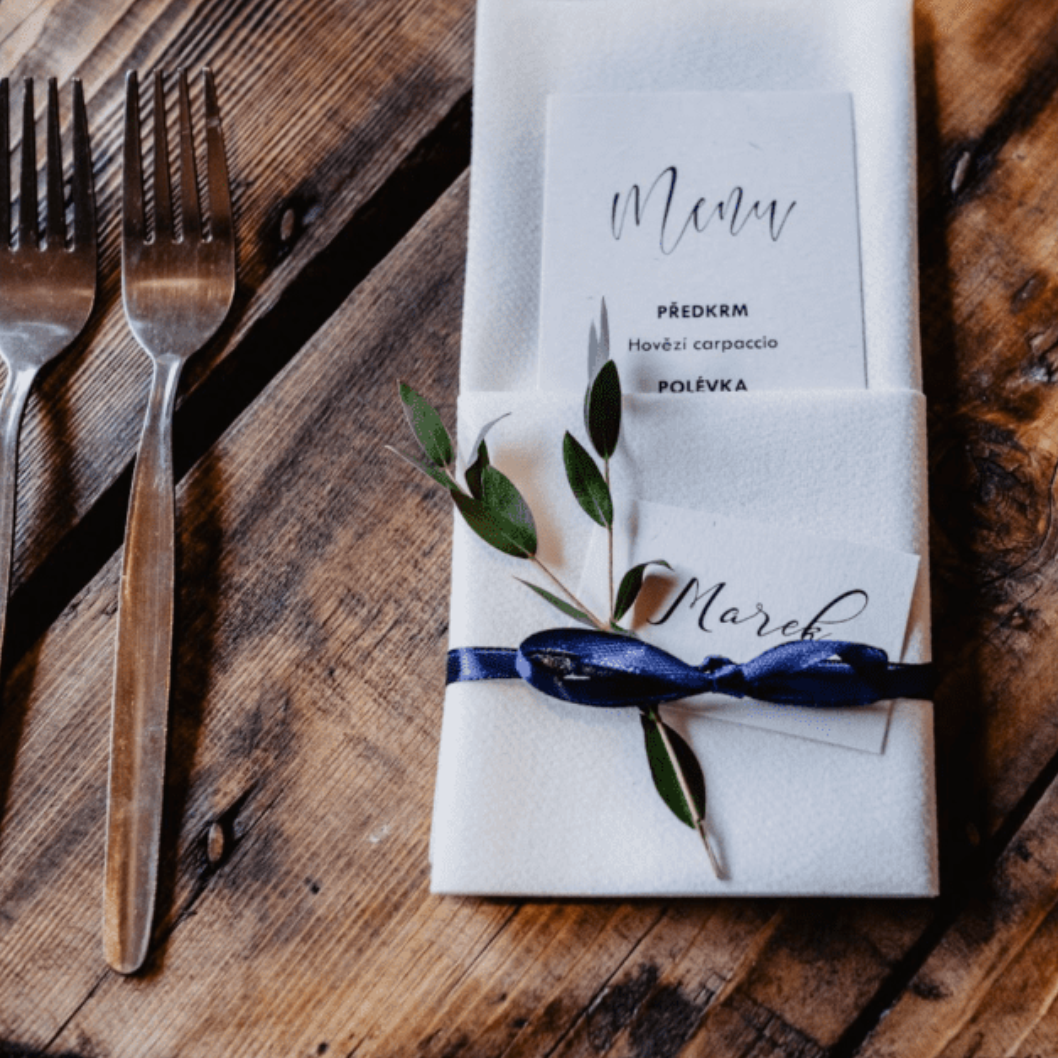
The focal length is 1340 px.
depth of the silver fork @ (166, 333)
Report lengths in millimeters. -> 318 millimeters
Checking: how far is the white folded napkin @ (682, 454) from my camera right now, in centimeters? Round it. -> 29 centimeters
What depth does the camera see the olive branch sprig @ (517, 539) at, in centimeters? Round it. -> 28 centimeters
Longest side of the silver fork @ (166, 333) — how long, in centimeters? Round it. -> 20 centimeters
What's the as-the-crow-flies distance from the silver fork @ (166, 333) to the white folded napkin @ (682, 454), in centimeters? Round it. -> 13 centimeters
